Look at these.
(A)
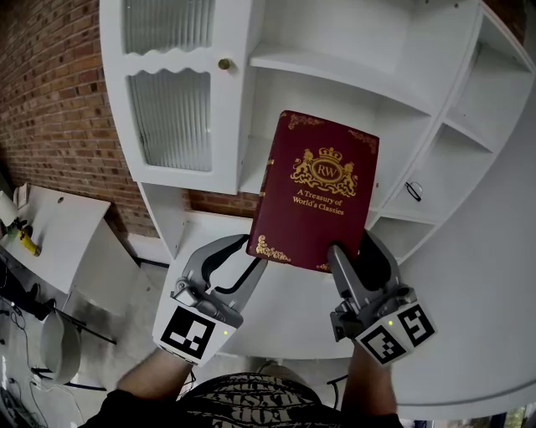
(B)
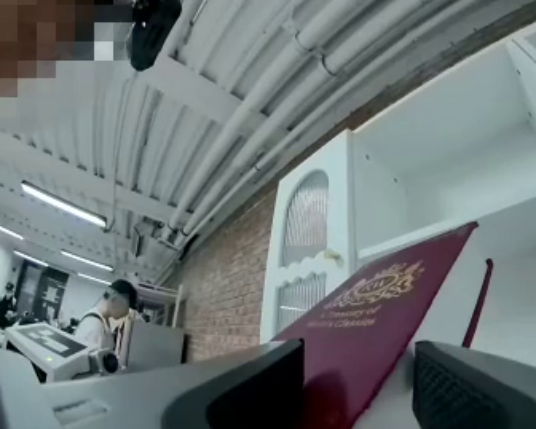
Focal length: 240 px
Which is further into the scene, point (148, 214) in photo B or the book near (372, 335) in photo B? Point (148, 214) in photo B.
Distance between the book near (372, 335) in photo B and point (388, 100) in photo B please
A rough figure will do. 113 centimeters.
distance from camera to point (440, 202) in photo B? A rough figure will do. 48 centimeters.
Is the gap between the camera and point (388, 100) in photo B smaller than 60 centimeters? Nope.
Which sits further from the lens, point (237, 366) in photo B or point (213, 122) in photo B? Point (213, 122) in photo B.
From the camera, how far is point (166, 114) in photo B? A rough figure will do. 192 centimeters.
